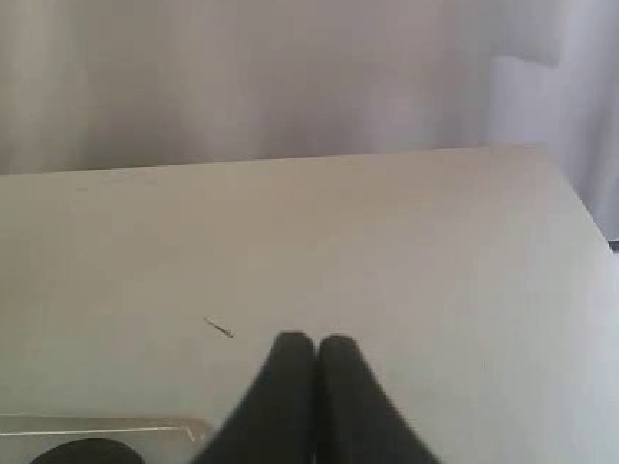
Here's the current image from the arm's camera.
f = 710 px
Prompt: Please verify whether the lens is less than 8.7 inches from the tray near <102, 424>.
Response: No

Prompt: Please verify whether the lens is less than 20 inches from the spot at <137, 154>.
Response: No

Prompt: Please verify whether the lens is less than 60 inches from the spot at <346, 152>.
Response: Yes

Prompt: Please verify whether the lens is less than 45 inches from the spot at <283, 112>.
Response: Yes

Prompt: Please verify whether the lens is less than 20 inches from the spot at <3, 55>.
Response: No

